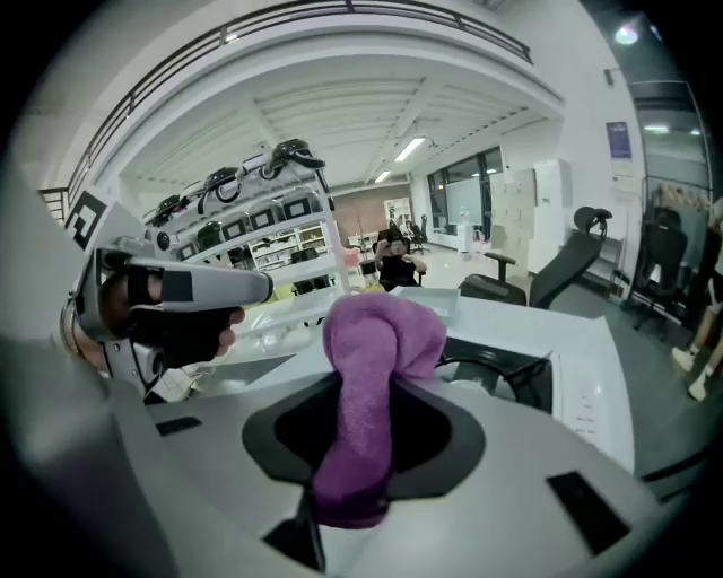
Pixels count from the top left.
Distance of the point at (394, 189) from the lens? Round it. 5.3 m
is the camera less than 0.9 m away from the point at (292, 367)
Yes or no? yes
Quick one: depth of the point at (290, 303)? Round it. 1.8 m
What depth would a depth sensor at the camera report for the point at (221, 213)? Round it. 1.5 m
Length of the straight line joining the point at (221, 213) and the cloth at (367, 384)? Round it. 2.3 m
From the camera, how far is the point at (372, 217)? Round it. 5.6 m
